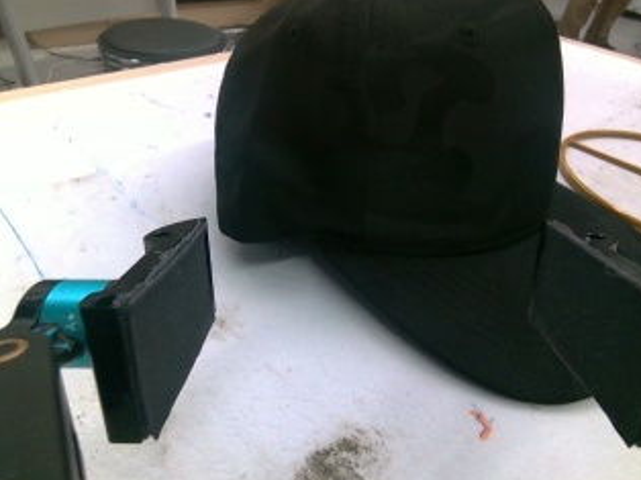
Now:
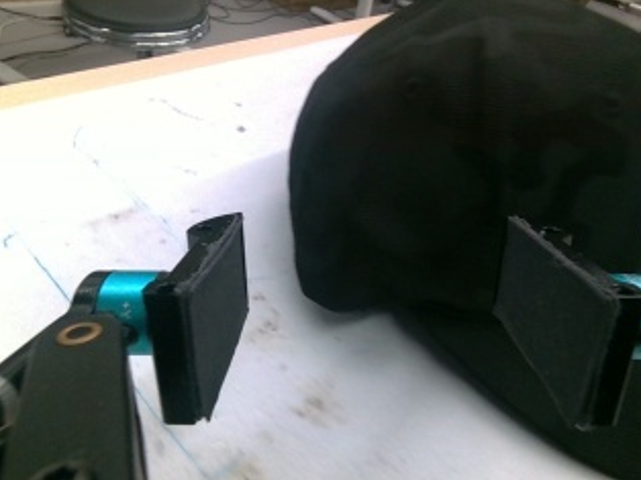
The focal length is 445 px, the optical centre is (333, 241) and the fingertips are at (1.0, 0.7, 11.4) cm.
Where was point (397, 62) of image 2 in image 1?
[287, 16]
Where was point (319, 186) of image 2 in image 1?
[227, 131]
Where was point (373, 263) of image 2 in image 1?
[271, 195]
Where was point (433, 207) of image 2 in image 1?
[315, 139]
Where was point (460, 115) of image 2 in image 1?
[328, 49]
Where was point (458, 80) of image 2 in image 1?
[327, 21]
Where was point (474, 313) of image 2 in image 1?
[367, 241]
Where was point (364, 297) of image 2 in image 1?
[269, 230]
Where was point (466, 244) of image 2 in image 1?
[348, 172]
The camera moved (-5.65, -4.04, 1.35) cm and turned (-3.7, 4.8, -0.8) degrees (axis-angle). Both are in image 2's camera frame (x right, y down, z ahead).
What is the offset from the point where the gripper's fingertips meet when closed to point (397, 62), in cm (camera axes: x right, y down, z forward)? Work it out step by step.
Match in image 1: (287, 16)
Lens distortion: small
Without the rotation = (287, 16) rotated by (3.7, -4.8, 0.8) degrees = (250, -25)
Parallax in x = 250 - 397 = -147 px
Pixels from centre = 250 - 333 = -83 px
Depth = (focal length * move right - pixels from centre * move ahead) / parallax = (445 * (-5.65) - (-83) * 1.35) / (-147) = (-2514.25 - (-112.05)) / (-147) = -2402.2 / (-147) = 16.3 cm
Right of the camera = (x - centre x) * depth / focal length = (397 - 333) * 16.3 / 445 = 2.3 cm
Down from the camera = (y - centre y) * depth / focal length = (62 - 241) * 16.3 / 445 = -6.6 cm
From the fingertips = (right, down, depth) - fingertips = (2.3, -6.6, 16.3) - (1.0, 0.7, 11.4) = (1.3, -7.3, 4.9) cm
Between the fingers? no
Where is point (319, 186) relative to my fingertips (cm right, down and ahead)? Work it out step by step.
Match in image 1: (227, 131)
Lens distortion: small
Without the rotation = (227, 131) rotated by (3.7, -4.8, 0.8) degrees = (186, 95)
Parallax in x = 186 - 319 = -133 px
Pixels from centre = 186 - 333 = -147 px
Depth = (focal length * move right - pixels from centre * move ahead) / parallax = (445 * (-5.65) - (-147) * 1.35) / (-133) = (-2514.25 - (-198.45)) / (-133) = -2315.8 / (-133) = 17.4 cm
Right of the camera = (x - centre x) * depth / focal length = (319 - 333) * 17.4 / 445 = -0.5 cm
Down from the camera = (y - centre y) * depth / focal length = (186 - 241) * 17.4 / 445 = -2.2 cm
From the fingertips = (right, down, depth) - fingertips = (-0.5, -2.2, 17.4) - (1.0, 0.7, 11.4) = (-1.5, -2.9, 6.0) cm
Between the fingers? no
